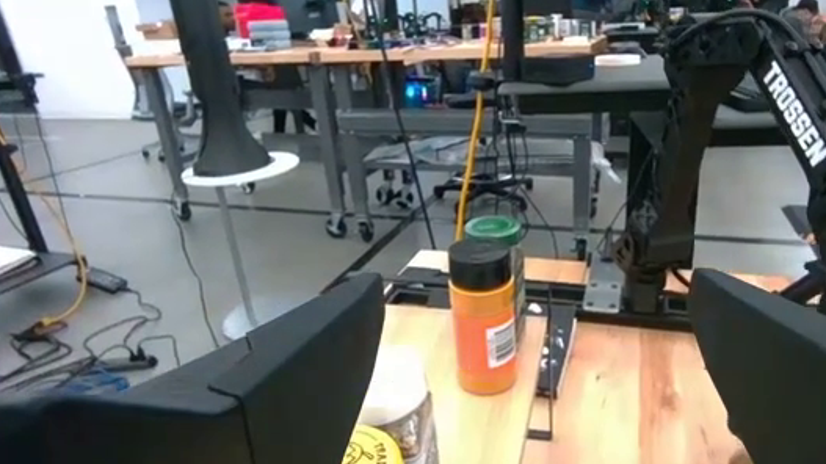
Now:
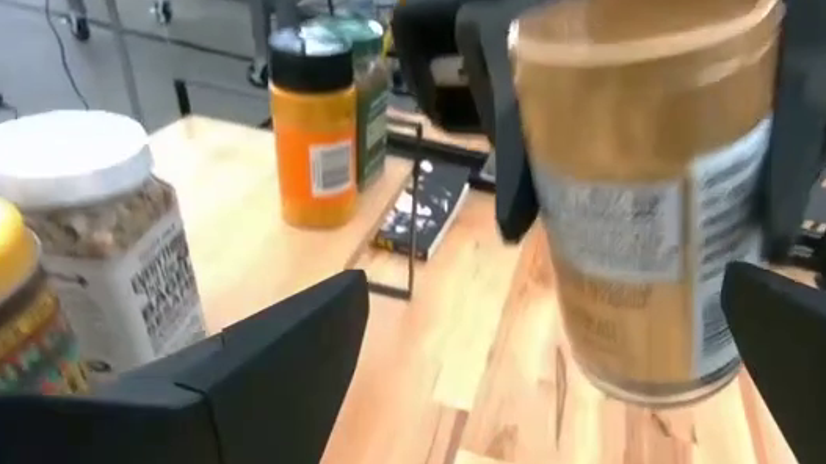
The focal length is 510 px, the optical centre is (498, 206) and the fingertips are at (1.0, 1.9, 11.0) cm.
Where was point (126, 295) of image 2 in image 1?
out of view
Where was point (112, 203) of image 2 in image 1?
[409, 415]
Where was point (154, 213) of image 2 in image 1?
[425, 416]
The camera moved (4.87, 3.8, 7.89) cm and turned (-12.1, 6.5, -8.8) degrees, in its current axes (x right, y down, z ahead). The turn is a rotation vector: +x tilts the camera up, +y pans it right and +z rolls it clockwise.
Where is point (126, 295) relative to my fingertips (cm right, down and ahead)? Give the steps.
In image 1: out of view, so can't triangulate
Depth by eye ≈ 17.2 cm
Right of the camera ≈ -12.7 cm
Down from the camera ≈ 3.1 cm
Offset = (right, down, depth) - fingertips = (-12.7, 3.1, 17.2) - (1.0, 1.9, 11.0) = (-13.7, 1.2, 6.2) cm
Between the fingers? no
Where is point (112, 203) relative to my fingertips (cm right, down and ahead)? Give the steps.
In image 1: (409, 415)
Lens distortion: small
With the camera's turn undone = (409, 415) rotated by (12.1, -6.5, 8.8) degrees = (333, 282)
Shift in x = 333 - 112 = 221 px
Pixels from centre = 333 - 498 = -165 px
Depth = (focal length * move right - pixels from centre * move ahead) / shift = (510 * 4.87 - (-165) * 7.89) / 221 = (2483.7 - (-1301.85)) / 221 = 3785.55 / 221 = 17.1 cm
Right of the camera ≈ -13.1 cm
Down from the camera ≈ -0.1 cm
Offset = (right, down, depth) - fingertips = (-13.1, -0.1, 17.1) - (1.0, 1.9, 11.0) = (-14.1, -2.0, 6.1) cm
Between the fingers? no
